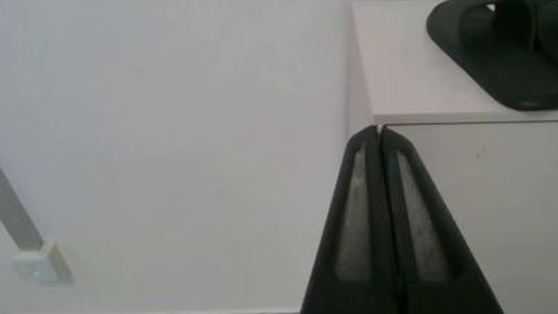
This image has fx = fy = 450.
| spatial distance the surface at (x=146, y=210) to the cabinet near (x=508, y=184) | 24.1 inches |
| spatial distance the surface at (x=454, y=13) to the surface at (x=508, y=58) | 2.9 inches |
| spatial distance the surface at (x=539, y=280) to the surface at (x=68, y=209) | 29.0 inches |
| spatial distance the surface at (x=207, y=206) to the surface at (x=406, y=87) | 20.1 inches |
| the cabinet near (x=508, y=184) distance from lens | 15.3 inches |
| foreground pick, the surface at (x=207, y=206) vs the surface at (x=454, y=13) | the surface at (x=454, y=13) |
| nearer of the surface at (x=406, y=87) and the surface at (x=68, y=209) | the surface at (x=406, y=87) |
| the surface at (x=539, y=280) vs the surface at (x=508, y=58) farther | the surface at (x=539, y=280) |
